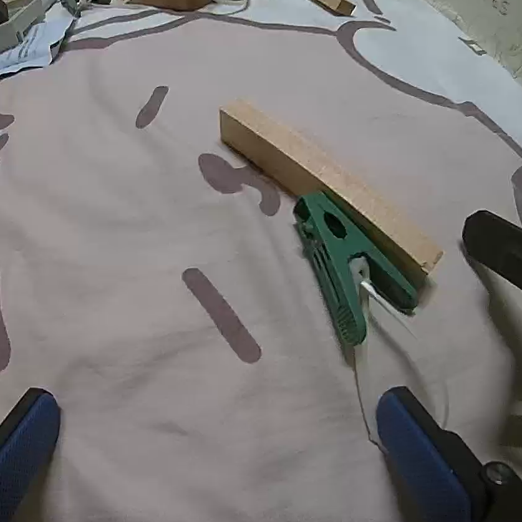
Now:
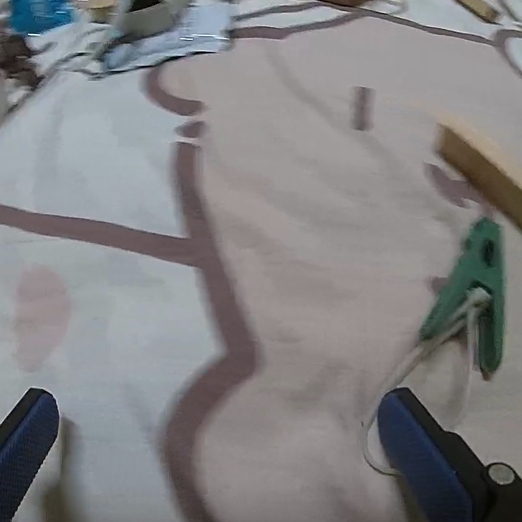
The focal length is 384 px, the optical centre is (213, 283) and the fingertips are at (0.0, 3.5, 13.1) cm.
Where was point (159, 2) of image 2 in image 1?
[6, 21]
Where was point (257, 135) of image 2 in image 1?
[48, 143]
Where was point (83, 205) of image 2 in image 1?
out of view
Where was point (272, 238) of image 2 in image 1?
[39, 240]
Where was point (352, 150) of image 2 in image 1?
[131, 148]
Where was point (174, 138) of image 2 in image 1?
out of view
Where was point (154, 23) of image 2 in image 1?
[0, 41]
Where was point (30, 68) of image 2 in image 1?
out of view
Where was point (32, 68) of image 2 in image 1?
out of view
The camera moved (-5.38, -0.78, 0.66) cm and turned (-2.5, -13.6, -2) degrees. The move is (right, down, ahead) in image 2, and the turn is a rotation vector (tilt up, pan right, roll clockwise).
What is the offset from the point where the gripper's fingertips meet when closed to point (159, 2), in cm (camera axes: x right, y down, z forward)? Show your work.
In image 1: (6, 21)
Lens distortion: too large to triangulate
Depth by eye ≈ 20.2 cm
Right of the camera ≈ -3.6 cm
Down from the camera ≈ -18.6 cm
Offset = (right, down, depth) − fingertips = (-3.6, -18.6, 20.2) − (0.0, 3.5, 13.1) = (-3.6, -22.1, 7.1) cm
Between the fingers? no
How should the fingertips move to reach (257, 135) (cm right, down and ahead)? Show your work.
In image 1: (48, 143)
Lens distortion: too large to triangulate
Depth by eye ≈ 16.0 cm
Right of the camera ≈ 1.9 cm
Down from the camera ≈ -6.5 cm
Offset = (right, down, depth) − fingertips = (1.9, -6.5, 16.0) − (0.0, 3.5, 13.1) = (1.9, -10.0, 2.9) cm
Between the fingers? no
